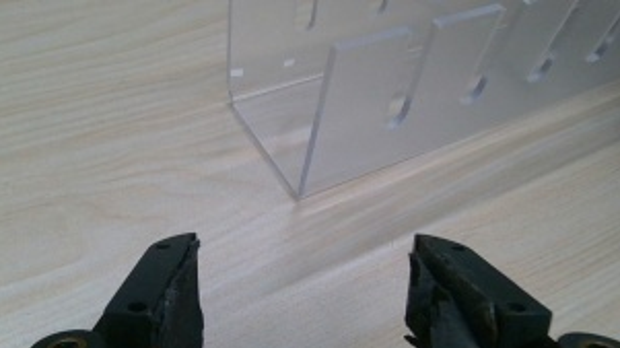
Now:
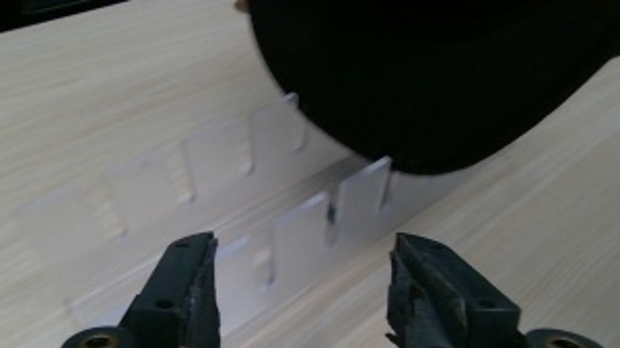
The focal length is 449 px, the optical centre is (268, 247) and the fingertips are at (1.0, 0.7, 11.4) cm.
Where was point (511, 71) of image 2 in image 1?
out of view
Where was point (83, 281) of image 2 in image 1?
[254, 71]
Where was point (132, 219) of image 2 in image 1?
[323, 8]
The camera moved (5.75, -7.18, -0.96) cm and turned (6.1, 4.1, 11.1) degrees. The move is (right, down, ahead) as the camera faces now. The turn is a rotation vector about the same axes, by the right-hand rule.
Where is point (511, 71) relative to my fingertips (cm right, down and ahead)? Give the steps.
In image 1: out of view, so can't triangulate
Depth by eye: about 16.5 cm
Right of the camera: about 9.1 cm
Down from the camera: about -6.6 cm
Offset = (right, down, depth) - fingertips = (9.1, -6.6, 16.5) - (1.0, 0.7, 11.4) = (8.1, -7.3, 5.1) cm
Between the fingers? no
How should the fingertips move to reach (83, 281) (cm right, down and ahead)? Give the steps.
In image 1: (254, 71)
Lens distortion: small
With the camera's turn undone = (254, 71) rotated by (-6.1, -4.1, -11.1) degrees = (195, 132)
Disparity in y = 132 - 281 = -149 px
Pixels from centre = 132 - 247 = -115 px
Depth = (focal length * move down - pixels from centre * move ahead) / disparity = (449 * (-7.18) - (-115) * (-0.96)) / (-149) = (-3223.82 - 110.4) / (-149) = -3334.22 / (-149) = 22.4 cm
Right of the camera = (x - centre x) * depth / focal length = (83 - 268) * 22.4 / 449 = -9.2 cm
Down from the camera = (y - centre y) * depth / focal length = (281 - 247) * 22.4 / 449 = 1.7 cm
Offset = (right, down, depth) - fingertips = (-9.2, 1.7, 22.4) - (1.0, 0.7, 11.4) = (-10.2, 1.0, 11.0) cm
Between the fingers? no
